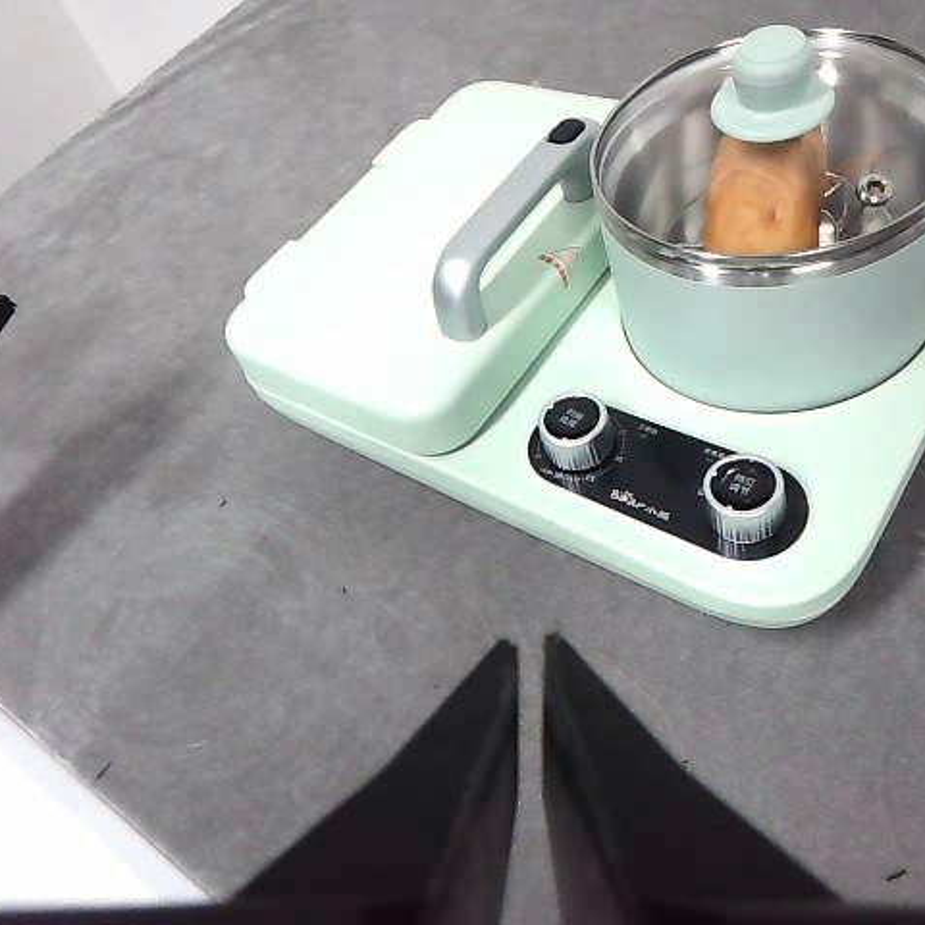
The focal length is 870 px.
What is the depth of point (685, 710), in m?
0.38
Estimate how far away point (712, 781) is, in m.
0.36
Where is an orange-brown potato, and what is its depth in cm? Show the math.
Pixel: (766, 187)
Edge pixels: (708, 191), (821, 191)
Size in pixels = 821 − 708 = 113 px
Physical size ≈ 4.8 cm
Distance = focal length × physical size / size in pixels = 870 × 4.8 / 113 = 37.0 cm
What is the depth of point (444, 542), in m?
0.47
